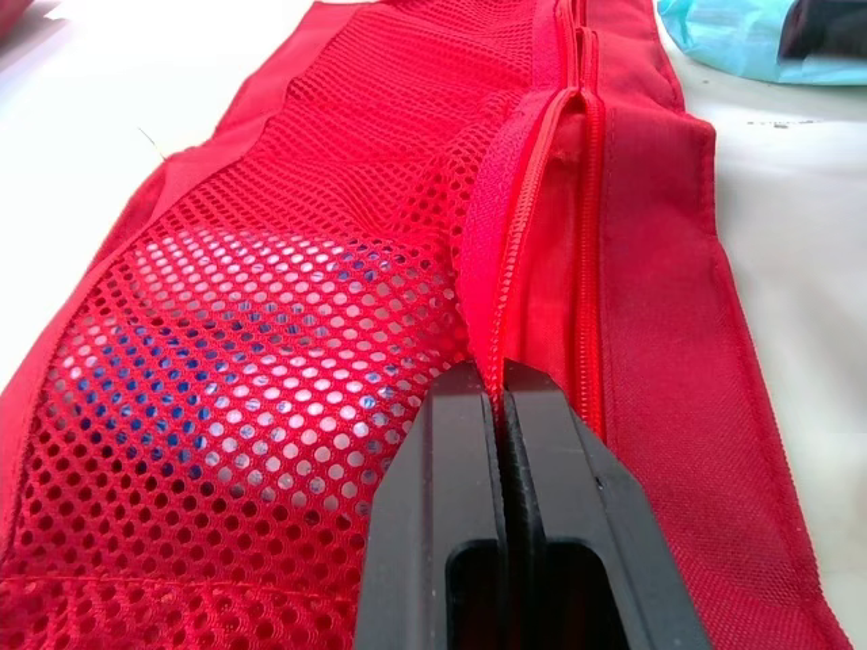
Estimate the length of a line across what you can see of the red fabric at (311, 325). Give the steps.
Actual span: about 16.3 cm
Edges: (49, 325), (744, 325)
Span in pixels = 744 - 49 = 695 px
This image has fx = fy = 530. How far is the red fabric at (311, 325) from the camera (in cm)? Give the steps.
Depth = focal length * actual span / span in pixels = 530 * 16.3 / 695 = 12.4 cm
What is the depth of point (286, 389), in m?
0.101
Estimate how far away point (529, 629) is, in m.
0.063
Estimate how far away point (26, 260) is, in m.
0.186
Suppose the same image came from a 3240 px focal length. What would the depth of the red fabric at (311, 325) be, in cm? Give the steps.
Depth = focal length * actual span / span in pixels = 3240 * 16.3 / 695 = 76.0 cm
